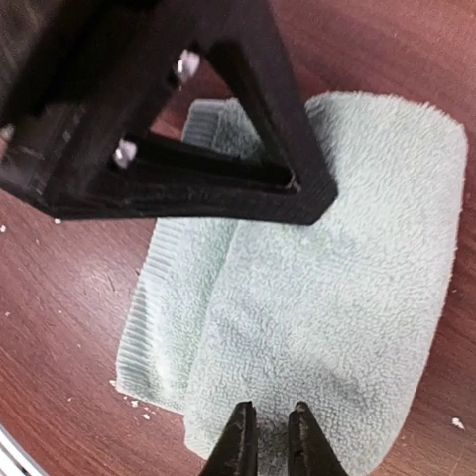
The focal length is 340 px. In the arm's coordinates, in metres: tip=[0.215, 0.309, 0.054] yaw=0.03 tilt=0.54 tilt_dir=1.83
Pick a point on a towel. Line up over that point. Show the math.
Towel: pixel (272, 314)
Spot straight below the gripper: (273, 410)
Offset right in the image ≈ 0.000 m
Offset up in the image ≈ 0.031 m
Image right, in the arm's axes = (cos(yaw), sin(yaw)) = (cos(0.03), sin(0.03)) = (1.000, 0.030)
Image up, in the arm's axes = (-sin(yaw), cos(yaw)) = (-0.030, 1.000)
Move = offset right × image right + offset up × image up = 0.000 × (1.000, 0.030) + 0.031 × (-0.030, 1.000) = (-0.001, 0.031) m
New position = tip + move = (0.215, 0.309) + (-0.001, 0.031) = (0.214, 0.340) m
Distance to move = √((-0.001)² + 0.031²) = 0.031 m
Lined up before the move (within 0.02 m)? 0.031 ≥ 0.02, so no
